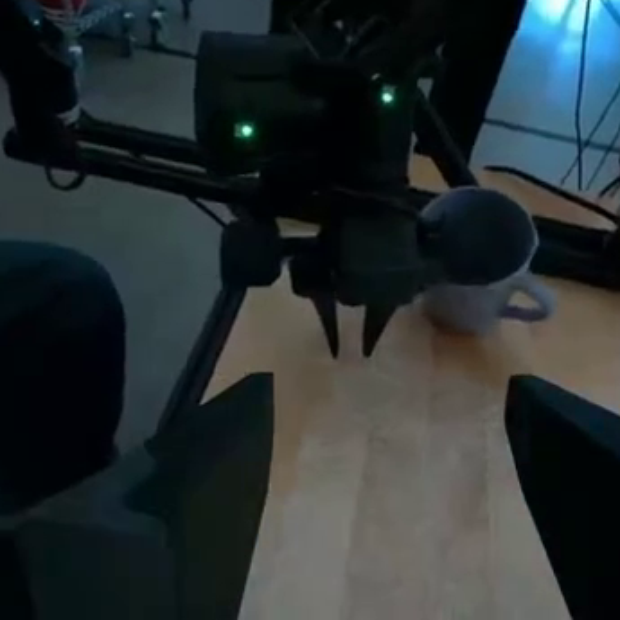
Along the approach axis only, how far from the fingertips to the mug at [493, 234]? 29.8 cm
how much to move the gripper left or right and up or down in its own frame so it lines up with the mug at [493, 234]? right 10.0 cm and down 4.4 cm
